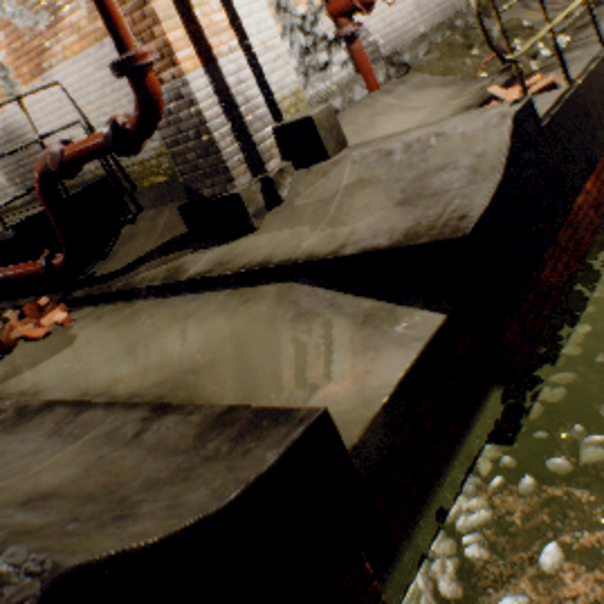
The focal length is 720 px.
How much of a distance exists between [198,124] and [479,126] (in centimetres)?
242

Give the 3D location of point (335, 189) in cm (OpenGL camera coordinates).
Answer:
(27, 98, -599)

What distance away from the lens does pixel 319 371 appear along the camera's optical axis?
171 inches

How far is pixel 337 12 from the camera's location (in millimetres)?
7356

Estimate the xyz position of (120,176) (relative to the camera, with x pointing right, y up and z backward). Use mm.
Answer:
(-2165, 1527, -8258)

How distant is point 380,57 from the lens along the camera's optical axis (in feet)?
26.7

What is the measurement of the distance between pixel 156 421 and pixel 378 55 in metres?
5.76

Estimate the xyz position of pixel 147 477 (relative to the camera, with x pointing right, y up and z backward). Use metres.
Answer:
(-0.69, -0.74, -3.27)

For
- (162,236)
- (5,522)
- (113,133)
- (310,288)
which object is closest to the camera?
(5,522)

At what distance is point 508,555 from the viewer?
16.3 ft

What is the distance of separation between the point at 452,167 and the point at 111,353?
2.95m

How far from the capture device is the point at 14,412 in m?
4.90

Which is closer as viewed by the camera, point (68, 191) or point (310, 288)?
point (310, 288)

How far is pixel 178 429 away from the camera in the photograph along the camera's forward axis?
3655 mm

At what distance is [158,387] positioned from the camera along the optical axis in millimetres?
4620

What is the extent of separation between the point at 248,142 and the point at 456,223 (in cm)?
247

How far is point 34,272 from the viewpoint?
25.2 ft

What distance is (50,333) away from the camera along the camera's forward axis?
688 cm

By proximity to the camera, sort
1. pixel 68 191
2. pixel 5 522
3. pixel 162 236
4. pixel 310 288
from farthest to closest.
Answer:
pixel 68 191, pixel 162 236, pixel 310 288, pixel 5 522

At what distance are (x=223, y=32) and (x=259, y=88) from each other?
2.05 ft

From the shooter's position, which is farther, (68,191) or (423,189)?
(68,191)

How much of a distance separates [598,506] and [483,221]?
2.47 meters
